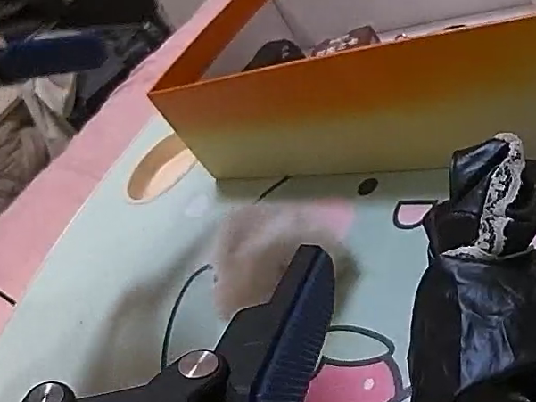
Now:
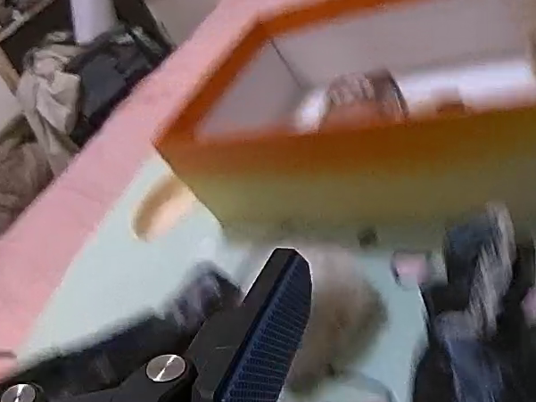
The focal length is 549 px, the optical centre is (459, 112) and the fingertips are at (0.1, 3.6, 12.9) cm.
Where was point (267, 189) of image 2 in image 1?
[265, 141]
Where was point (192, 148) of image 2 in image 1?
[189, 90]
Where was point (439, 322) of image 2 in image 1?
[444, 255]
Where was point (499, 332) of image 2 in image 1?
[508, 247]
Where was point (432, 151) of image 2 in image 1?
[438, 90]
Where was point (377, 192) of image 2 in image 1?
[380, 136]
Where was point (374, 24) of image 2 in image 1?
out of view
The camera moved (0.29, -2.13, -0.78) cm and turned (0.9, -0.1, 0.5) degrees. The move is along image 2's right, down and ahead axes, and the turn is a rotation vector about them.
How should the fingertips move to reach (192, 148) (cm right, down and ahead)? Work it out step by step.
In image 1: (189, 90)
Lens distortion: too large to triangulate
Depth ≈ 25.9 cm
Right of the camera ≈ -13.8 cm
Down from the camera ≈ 1.8 cm
Offset = (right, down, depth) − fingertips = (-13.8, 1.8, 25.9) − (0.1, 3.6, 12.9) = (-13.9, -1.8, 13.0) cm
Between the fingers? no
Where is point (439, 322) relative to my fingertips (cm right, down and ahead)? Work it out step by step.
In image 1: (444, 255)
Lens distortion: too large to triangulate
Depth ≈ 14.1 cm
Right of the camera ≈ -0.5 cm
Down from the camera ≈ 5.7 cm
Offset = (right, down, depth) − fingertips = (-0.5, 5.7, 14.1) − (0.1, 3.6, 12.9) = (-0.6, 2.1, 1.2) cm
Between the fingers? no
